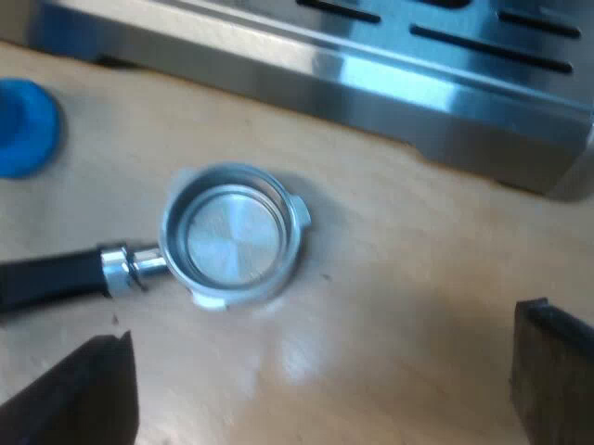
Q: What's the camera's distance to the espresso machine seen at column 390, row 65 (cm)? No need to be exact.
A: 22 cm
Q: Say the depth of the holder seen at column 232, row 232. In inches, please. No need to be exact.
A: 10 in
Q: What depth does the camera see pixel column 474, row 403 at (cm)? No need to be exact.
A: 25 cm
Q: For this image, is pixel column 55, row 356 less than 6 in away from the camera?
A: nope
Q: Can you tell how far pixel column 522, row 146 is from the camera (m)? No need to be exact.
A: 0.23 m
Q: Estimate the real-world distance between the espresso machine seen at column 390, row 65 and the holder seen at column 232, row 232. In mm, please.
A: 99 mm
